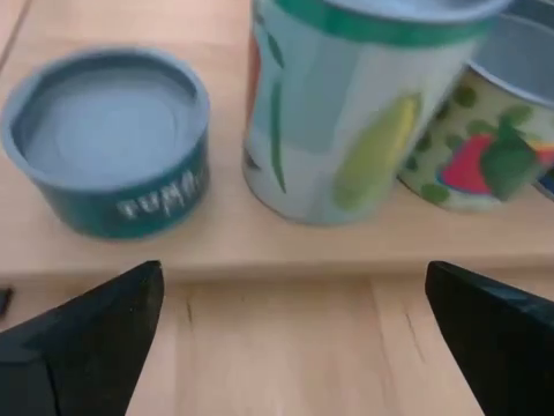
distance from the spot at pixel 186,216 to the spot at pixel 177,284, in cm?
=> 4.3 cm.
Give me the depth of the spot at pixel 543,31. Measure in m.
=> 0.144 m.
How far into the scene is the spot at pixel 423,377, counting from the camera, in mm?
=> 162 mm.
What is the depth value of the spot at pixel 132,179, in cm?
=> 11.0 cm.
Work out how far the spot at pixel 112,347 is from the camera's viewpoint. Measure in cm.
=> 7.5 cm.
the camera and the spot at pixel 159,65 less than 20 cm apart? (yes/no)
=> Yes.
